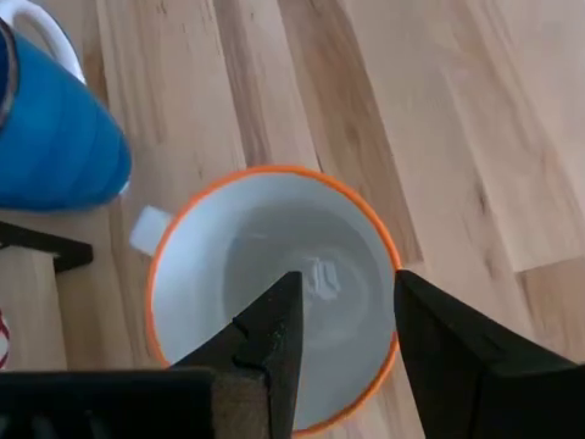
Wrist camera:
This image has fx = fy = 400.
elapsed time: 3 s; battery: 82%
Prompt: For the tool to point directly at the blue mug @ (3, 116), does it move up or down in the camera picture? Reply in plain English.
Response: Should be up.

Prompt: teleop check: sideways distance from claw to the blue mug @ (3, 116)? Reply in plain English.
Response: 5 in left to line up with the blue mug @ (3, 116).

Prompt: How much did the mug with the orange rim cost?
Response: The photo can't tell me its price.

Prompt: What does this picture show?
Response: A black gripper is over a white mug with an orange rim on a wooden surface, with a blue mug and parts of other objects at the left.

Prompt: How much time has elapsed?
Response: 3 seconds.

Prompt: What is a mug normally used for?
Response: Holding drinks.

